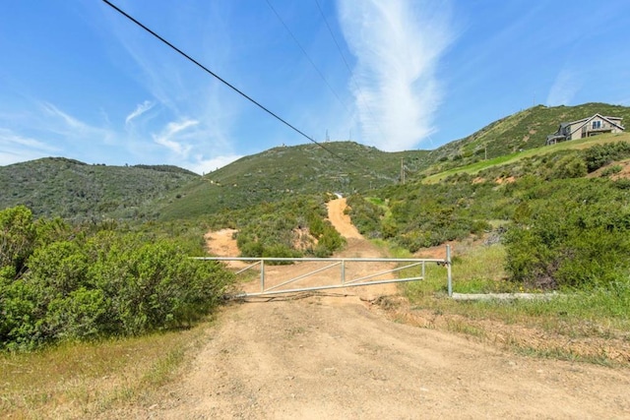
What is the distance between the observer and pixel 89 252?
7.54 metres

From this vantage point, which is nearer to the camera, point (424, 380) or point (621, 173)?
point (424, 380)

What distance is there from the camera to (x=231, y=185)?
70938 millimetres

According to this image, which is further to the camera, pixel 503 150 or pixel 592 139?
pixel 503 150

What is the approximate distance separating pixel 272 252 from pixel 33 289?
41.1 ft

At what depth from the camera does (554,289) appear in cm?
809

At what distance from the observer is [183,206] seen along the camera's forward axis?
58.9 m

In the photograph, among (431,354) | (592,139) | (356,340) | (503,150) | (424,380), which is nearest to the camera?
(424,380)

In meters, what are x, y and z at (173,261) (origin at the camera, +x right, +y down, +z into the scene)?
(-3.18, 1.15, 7.70)

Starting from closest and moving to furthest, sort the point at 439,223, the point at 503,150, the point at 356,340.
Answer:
the point at 356,340 < the point at 439,223 < the point at 503,150

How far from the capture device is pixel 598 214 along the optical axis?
9250mm

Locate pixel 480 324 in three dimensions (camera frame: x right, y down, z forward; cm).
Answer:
(311, 214, 641)

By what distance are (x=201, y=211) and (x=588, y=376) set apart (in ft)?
183

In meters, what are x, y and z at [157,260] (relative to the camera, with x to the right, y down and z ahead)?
(-3.31, 1.06, 7.20)

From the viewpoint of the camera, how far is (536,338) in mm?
5473

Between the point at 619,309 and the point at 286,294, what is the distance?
315 inches

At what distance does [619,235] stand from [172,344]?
33.3ft

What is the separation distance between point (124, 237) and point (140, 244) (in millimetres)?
472

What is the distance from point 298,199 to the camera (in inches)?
1495

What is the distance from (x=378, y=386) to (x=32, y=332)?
6002mm

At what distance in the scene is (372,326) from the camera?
716cm

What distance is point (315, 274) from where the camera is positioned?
1375 cm

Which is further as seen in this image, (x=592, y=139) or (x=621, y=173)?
(x=592, y=139)
